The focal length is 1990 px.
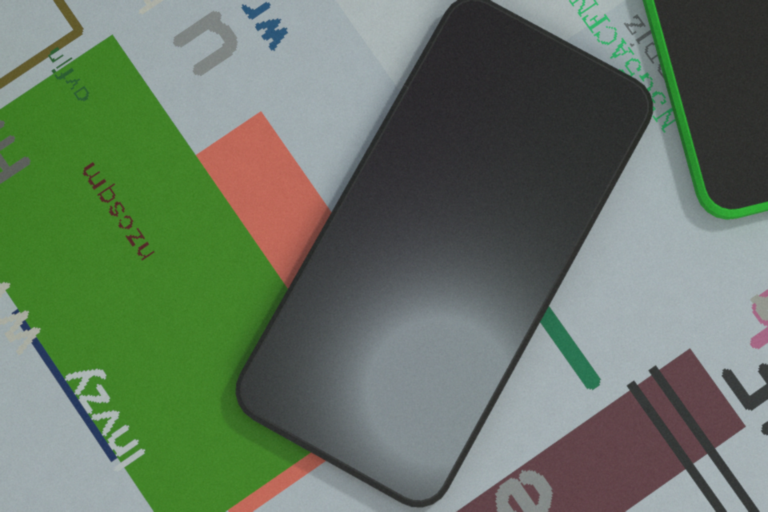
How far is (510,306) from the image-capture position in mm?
583

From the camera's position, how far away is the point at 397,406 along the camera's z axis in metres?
0.579

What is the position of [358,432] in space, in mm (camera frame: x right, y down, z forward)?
(-8, 51, 578)

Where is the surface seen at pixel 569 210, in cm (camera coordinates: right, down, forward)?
(5.5, -1.3, 58.7)

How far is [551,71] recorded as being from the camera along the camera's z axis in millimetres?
593

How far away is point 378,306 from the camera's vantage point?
0.583m

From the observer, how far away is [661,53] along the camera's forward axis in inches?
23.43

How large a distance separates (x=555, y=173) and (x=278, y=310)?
0.091 metres

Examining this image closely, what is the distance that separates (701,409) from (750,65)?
10.3 centimetres

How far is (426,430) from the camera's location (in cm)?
57.8

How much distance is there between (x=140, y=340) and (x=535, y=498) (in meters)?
0.125

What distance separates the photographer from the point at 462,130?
0.590 metres

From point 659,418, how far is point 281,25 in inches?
6.44

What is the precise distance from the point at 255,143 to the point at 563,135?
92mm

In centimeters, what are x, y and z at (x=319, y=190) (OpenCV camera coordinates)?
(-1.9, -2.0, 59.6)

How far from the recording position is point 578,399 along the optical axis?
0.588m

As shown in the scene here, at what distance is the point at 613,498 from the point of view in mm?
584

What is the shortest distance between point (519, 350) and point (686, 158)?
77mm
